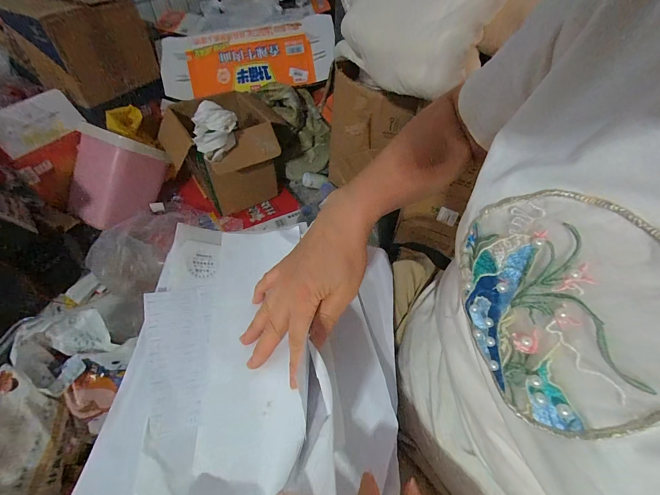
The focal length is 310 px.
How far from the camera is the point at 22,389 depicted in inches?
20.51

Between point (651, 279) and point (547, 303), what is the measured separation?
0.133ft

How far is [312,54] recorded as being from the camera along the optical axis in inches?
43.72

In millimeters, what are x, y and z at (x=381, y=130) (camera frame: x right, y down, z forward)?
(119, -270, 700)

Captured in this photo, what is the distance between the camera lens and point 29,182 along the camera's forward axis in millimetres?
864

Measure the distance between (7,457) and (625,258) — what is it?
2.673 ft

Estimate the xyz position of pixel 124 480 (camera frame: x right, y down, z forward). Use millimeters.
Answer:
(-163, 184, 248)

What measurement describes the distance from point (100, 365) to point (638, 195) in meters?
0.759

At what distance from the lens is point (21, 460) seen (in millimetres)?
515

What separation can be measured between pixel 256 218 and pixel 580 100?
3.252ft

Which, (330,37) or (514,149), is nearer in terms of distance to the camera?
(514,149)

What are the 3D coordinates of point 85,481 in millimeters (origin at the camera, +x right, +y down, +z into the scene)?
(-192, 183, 246)

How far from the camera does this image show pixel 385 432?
27.1 cm

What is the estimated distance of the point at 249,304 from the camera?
352 millimetres

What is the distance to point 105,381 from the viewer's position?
601 millimetres

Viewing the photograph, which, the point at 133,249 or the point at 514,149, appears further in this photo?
the point at 133,249

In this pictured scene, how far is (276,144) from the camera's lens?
929 millimetres

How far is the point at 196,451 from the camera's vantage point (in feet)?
0.874

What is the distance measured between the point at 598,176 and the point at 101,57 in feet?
3.966

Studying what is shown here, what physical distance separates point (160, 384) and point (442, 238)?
60.0cm

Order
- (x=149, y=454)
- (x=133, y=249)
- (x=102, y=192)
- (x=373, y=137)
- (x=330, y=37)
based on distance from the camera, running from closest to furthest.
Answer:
(x=149, y=454) < (x=373, y=137) < (x=133, y=249) < (x=102, y=192) < (x=330, y=37)

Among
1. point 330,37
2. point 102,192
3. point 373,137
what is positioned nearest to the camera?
point 373,137

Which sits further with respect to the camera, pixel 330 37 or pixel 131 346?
pixel 330 37
